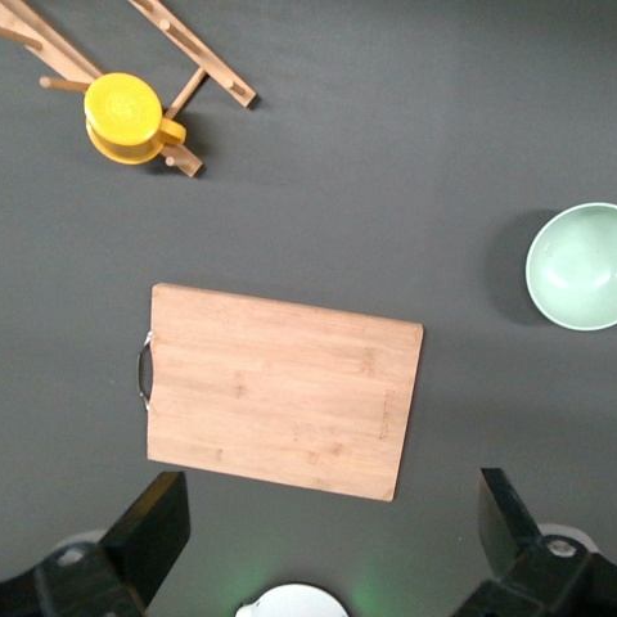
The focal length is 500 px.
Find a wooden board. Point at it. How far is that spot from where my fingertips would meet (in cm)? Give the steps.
Where the fingertips would meet: pixel (335, 502), depth ≈ 16.4 cm
Wooden board: pixel (273, 391), depth ≈ 61.9 cm
Ahead = object depth − fingertip depth = 61.9 − 16.4 = 45.5 cm
Right of the fingertips ≈ -10.5 cm
Down from the fingertips ≈ 3.4 cm
Total distance = √(ahead² + right² + down²) = √(45.5² + (-10.5)² + 3.4²) = 46.8 cm
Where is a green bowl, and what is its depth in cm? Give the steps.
Pixel: (591, 262)
Edges: (591, 203), (591, 329)
Size in pixels = 329 − 203 = 126 px
Physical size ≈ 13.4 cm
Distance from the camera = focal length × physical size / size in pixels = 500 × 13.4 / 126 = 53.2 cm
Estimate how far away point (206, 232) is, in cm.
59.2
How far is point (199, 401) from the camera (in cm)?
63.1
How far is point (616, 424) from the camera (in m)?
0.610
